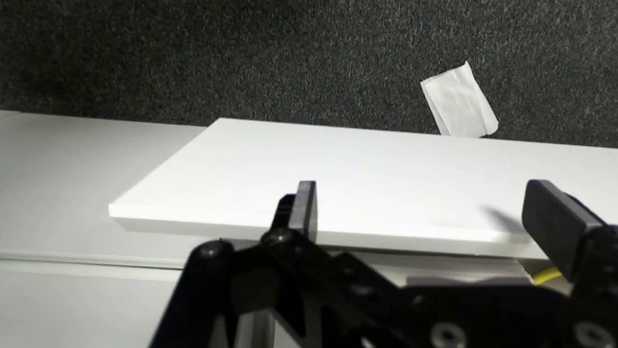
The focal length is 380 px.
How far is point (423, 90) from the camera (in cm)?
99.7
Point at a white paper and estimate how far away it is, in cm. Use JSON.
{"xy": [458, 105], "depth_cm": 99.2}
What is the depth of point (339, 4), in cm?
93.1
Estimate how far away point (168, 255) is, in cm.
40.1
